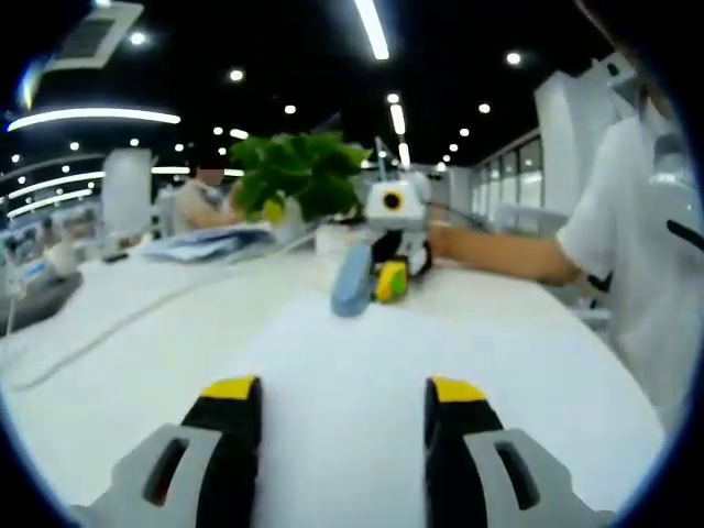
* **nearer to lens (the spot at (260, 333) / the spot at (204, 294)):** The spot at (260, 333).
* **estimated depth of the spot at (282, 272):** 33.4 centimeters.
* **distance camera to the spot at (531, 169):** 295.6 centimeters.
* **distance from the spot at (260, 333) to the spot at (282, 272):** 17.3 centimeters.
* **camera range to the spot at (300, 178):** 40.7 centimeters.
